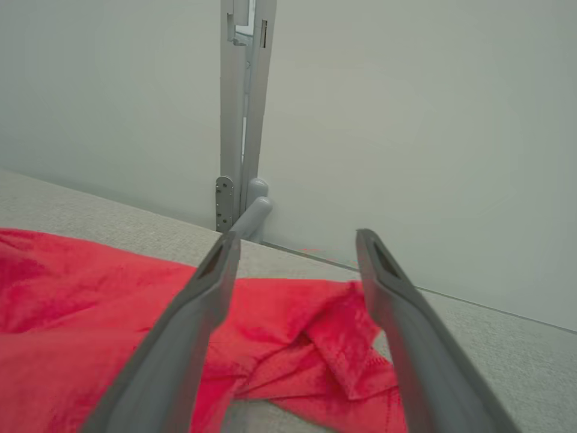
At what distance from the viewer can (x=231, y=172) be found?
0.58 metres

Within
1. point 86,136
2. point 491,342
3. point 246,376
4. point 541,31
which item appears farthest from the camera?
point 86,136

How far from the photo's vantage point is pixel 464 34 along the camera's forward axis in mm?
380

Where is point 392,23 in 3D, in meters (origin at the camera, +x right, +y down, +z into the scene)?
(0.139, -0.257, 0.389)

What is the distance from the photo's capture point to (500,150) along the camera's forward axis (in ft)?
1.48

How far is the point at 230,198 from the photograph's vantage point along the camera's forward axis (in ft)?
2.00

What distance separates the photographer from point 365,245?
98mm

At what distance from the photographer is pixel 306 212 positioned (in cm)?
60.5

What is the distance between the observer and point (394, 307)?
78 millimetres

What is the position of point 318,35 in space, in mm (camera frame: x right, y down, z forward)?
(42, -257, 415)

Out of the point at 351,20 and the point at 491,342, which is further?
the point at 351,20

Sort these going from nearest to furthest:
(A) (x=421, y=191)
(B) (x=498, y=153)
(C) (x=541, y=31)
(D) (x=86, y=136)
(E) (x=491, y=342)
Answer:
(E) (x=491, y=342) < (C) (x=541, y=31) < (B) (x=498, y=153) < (A) (x=421, y=191) < (D) (x=86, y=136)

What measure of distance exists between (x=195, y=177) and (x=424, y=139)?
16.87 inches

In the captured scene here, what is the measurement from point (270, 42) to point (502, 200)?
45.6 centimetres

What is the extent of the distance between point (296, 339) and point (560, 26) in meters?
0.49

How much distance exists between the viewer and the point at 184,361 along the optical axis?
6.5 centimetres

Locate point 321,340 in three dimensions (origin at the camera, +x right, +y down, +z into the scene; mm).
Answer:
(19, 73, 174)

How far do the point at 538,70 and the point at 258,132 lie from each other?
0.42m

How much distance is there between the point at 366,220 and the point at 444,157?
0.17 metres

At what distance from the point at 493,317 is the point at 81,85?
0.70 metres

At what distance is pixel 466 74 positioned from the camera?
405 mm

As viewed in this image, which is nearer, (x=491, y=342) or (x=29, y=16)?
(x=491, y=342)

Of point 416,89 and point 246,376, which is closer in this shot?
point 246,376
